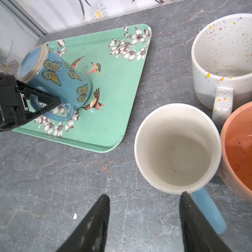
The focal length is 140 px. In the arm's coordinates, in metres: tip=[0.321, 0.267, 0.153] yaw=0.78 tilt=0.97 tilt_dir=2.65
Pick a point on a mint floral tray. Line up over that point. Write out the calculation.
Mint floral tray: at (111, 104)
Where the gripper would land: (178, 196)
Error right in the picture ~ -0.127 m
Error up in the picture ~ 0.172 m
Picture right, in the arm's axes = (cos(yaw), sin(yaw)) = (cos(0.78), sin(0.78)) = (0.711, 0.703)
Picture up, in the arm's axes = (-sin(yaw), cos(yaw)) = (-0.703, 0.711)
Move = error right * picture right + error up * picture up = -0.127 * (0.711, 0.703) + 0.172 * (-0.703, 0.711) = (-0.211, 0.033) m
New position = tip + move = (0.321, 0.267) + (-0.211, 0.033) = (0.110, 0.300) m
Distance to move = sqrt((-0.211)**2 + 0.033**2) = 0.214 m
Lined up before the move (within 0.02 m)? 0.214 >= 0.02, so no
